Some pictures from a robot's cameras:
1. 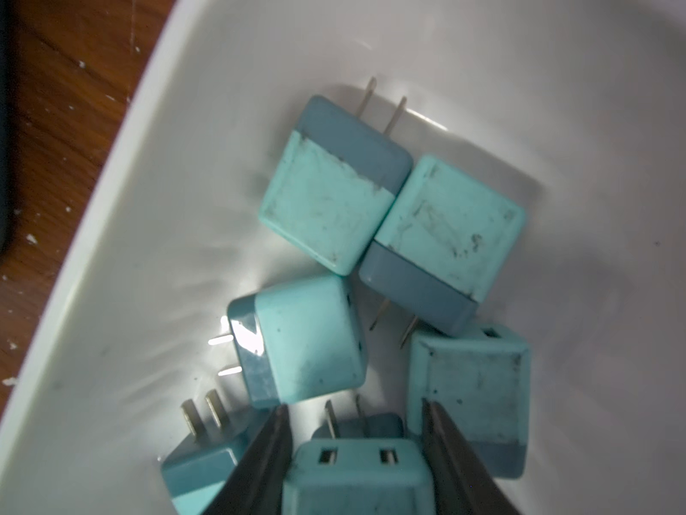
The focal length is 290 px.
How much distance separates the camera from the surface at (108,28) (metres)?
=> 0.131 m
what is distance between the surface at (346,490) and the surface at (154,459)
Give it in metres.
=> 0.117 m
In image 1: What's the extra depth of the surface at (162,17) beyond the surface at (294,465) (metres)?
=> 0.051 m
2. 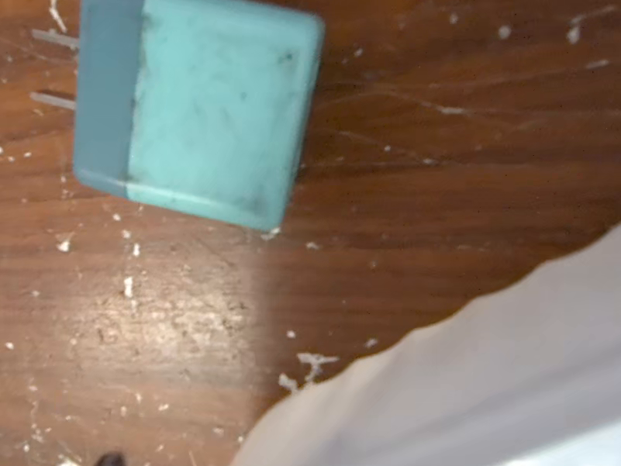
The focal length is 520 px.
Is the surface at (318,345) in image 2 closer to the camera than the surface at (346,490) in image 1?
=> No
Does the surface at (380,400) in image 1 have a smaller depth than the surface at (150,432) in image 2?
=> Yes
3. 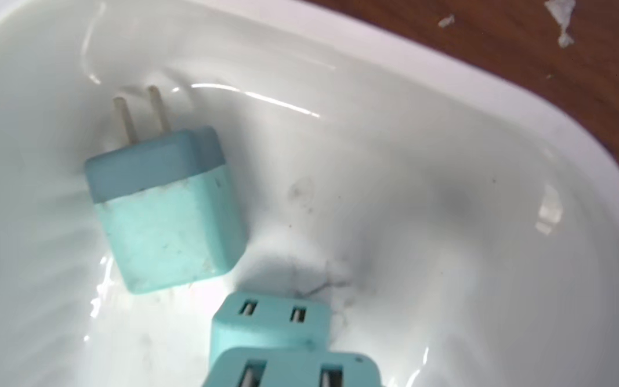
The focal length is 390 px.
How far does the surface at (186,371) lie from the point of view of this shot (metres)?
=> 0.161 m
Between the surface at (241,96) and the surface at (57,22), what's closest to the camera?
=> The surface at (57,22)
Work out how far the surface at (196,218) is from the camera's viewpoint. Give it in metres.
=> 0.122 m
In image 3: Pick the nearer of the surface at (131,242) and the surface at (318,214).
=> The surface at (131,242)
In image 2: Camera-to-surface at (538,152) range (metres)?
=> 0.123 m
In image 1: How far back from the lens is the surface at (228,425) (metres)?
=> 0.124 m
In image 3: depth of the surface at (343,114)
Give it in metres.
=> 0.139 m
